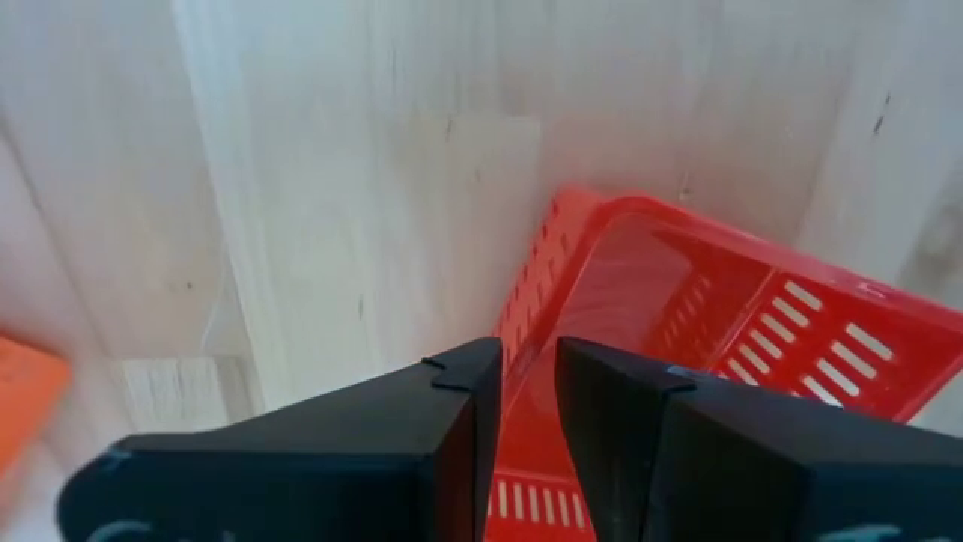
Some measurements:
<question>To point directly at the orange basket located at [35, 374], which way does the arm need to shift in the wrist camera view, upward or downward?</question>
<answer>The gripper should go down.</answer>
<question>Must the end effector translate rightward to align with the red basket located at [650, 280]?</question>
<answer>Yes.</answer>
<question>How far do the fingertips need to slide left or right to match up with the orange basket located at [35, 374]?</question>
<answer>It comes to 5.6 inches to the left.</answer>
